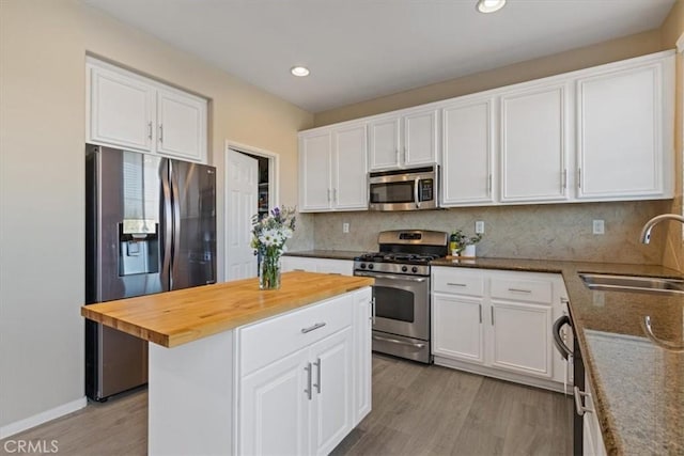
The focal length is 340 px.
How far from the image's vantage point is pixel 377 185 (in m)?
3.61

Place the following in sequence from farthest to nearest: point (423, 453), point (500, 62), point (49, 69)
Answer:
point (500, 62) > point (49, 69) > point (423, 453)

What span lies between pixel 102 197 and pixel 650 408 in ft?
9.31

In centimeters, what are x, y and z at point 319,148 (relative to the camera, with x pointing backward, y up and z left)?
(-407, 96, 28)

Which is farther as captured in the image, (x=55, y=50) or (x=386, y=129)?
(x=386, y=129)

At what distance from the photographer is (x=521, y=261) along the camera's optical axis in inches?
115

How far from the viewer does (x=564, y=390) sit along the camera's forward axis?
7.91 feet

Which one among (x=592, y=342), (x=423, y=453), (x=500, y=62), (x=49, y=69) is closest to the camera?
(x=592, y=342)

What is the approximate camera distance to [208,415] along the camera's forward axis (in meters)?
1.24

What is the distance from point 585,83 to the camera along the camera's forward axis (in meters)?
2.57

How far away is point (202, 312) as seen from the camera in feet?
4.14

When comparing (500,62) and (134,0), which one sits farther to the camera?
(500,62)

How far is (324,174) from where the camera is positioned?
13.3 feet

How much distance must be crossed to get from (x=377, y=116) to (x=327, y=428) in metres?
2.96

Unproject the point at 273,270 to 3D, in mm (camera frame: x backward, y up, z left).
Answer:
(-1701, -217, 350)

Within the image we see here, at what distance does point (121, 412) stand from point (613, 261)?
3.84 metres

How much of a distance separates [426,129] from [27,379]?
357 cm

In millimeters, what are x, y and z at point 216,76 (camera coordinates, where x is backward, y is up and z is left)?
(-3244, 1469, 1215)

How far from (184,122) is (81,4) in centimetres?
100

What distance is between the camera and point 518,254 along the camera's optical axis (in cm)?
312

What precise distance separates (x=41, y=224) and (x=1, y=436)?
1238 millimetres

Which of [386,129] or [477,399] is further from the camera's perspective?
[386,129]

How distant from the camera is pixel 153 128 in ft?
9.12
